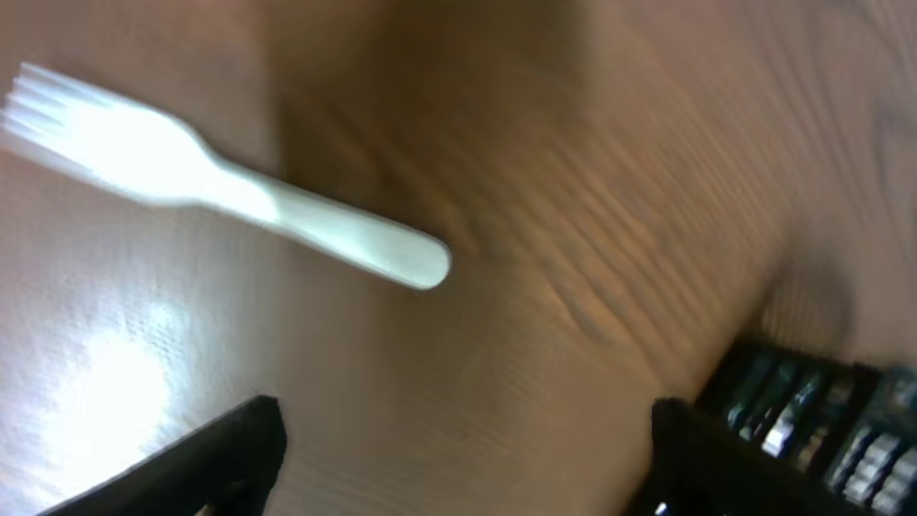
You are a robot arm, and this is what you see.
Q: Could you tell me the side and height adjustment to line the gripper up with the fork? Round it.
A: Left 5 inches, then up 2 inches
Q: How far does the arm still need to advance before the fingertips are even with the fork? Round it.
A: About 4 inches
